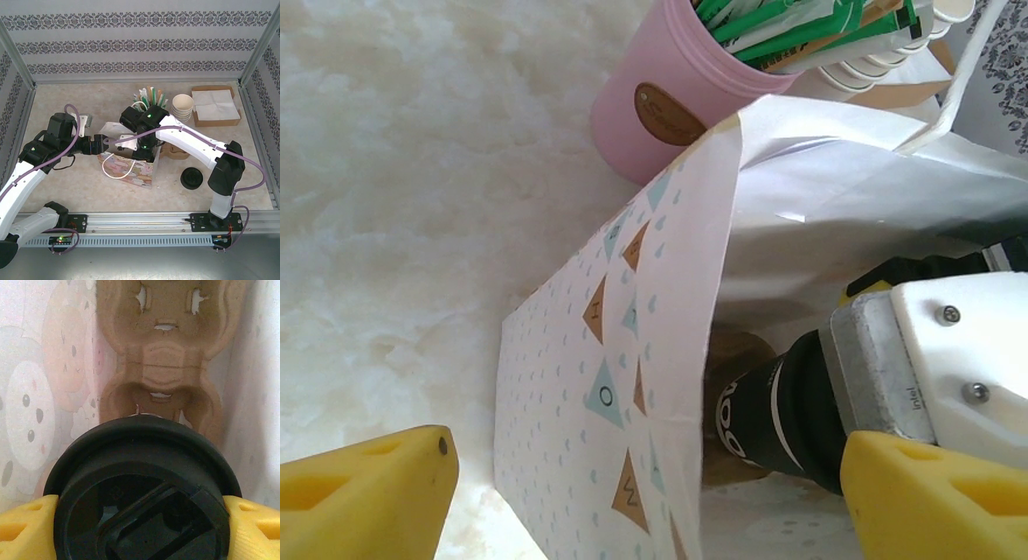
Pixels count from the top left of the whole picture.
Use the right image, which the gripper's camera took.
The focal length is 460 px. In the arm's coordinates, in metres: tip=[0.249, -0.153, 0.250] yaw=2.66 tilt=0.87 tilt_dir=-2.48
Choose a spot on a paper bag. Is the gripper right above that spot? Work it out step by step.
Paper bag: at (573, 351)
Going straight down, the gripper lands at: (484, 437)
Error right in the picture: about 0.007 m
Error up in the picture: about 0.033 m
Picture right, in the arm's axes = (cos(yaw), sin(yaw)) = (cos(2.66), sin(2.66)) = (-0.886, 0.463)
Picture up, in the arm's axes = (-sin(yaw), cos(yaw)) = (-0.463, -0.886)
Move = error right * picture right + error up * picture up = 0.007 * (-0.886, 0.463) + 0.033 * (-0.463, -0.886) = (-0.021, -0.026) m
Target = tip + move = (0.249, -0.153) + (-0.021, -0.026) = (0.228, -0.179) m
Length of the move = sqrt((-0.021)^2 + (-0.026)^2) = 0.033 m
Lined up (within 0.02 m)? 0.033 >= 0.02, so no
